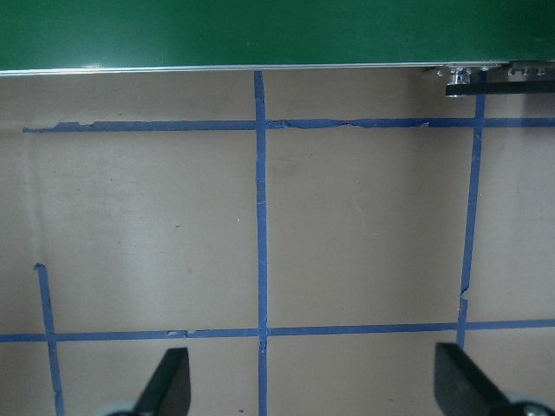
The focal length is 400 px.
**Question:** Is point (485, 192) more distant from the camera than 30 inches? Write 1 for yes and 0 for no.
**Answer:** 0

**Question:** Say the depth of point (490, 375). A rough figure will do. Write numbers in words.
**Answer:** Twenty inches

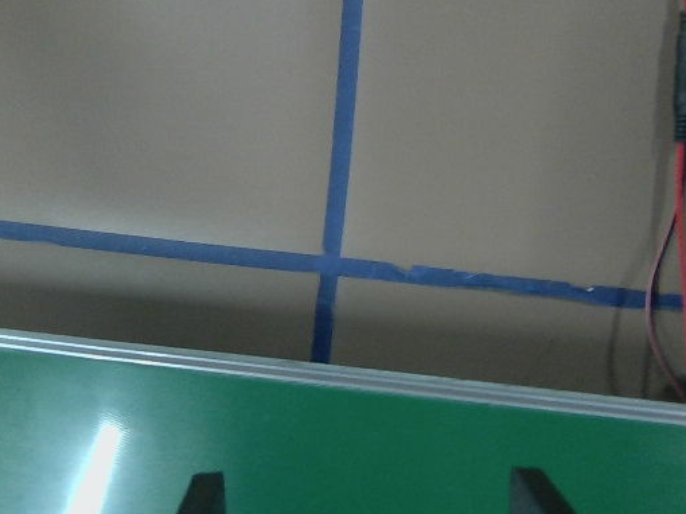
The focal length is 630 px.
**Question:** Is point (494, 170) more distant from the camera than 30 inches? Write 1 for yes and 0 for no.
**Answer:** 0

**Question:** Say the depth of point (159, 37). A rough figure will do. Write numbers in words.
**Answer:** Thirteen inches

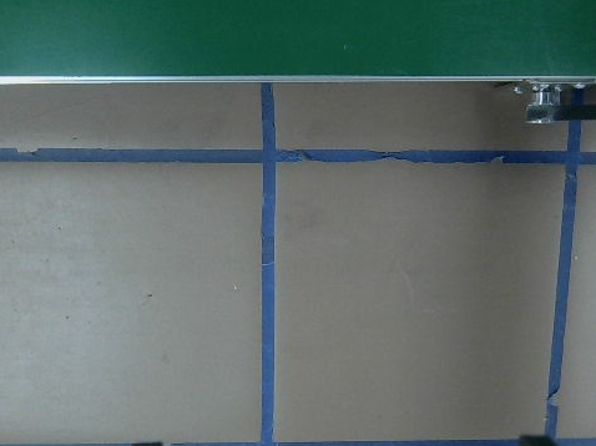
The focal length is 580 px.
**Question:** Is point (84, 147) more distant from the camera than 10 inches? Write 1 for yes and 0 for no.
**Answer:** 1

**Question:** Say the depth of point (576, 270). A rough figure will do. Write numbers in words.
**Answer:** Nineteen inches

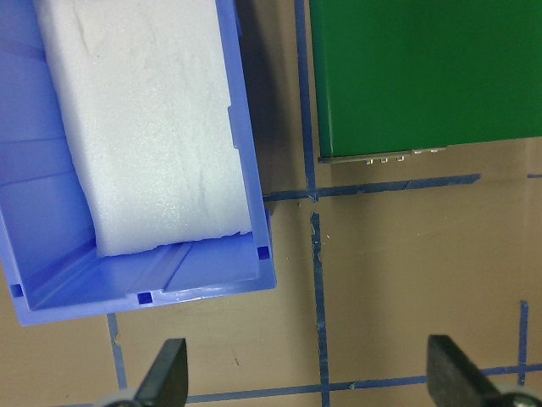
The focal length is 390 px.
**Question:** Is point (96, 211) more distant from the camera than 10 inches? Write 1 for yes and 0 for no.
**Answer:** 1

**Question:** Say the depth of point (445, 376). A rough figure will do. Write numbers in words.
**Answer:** Five inches

